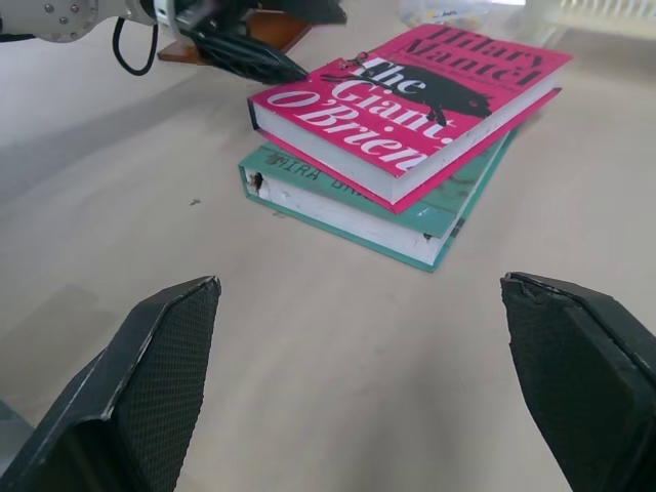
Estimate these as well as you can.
Input: Depth of point (277, 319) from the viewer? (in centimeters) Leave out the unit.
Output: 24.2
Input: how far apart point (609, 303) and point (452, 242)
(in centimeters) Leave out the unit.
Output: 20.8
Input: What's the depth of point (452, 242) in this frame? (in centimeters) Leave out the unit.
Output: 27.8
Input: Point (487, 51): less than 50 cm from camera? True or false?
Output: true
Input: please estimate depth for point (549, 357)
(in centimeters) Leave out the unit.
Output: 7.8
Input: Need to know if point (193, 26) is further from the camera than point (609, 303). True or false?
Output: true
Input: What is the distance between the camera and point (536, 342)? (in centimeters) Leave out the unit.
Output: 8.4
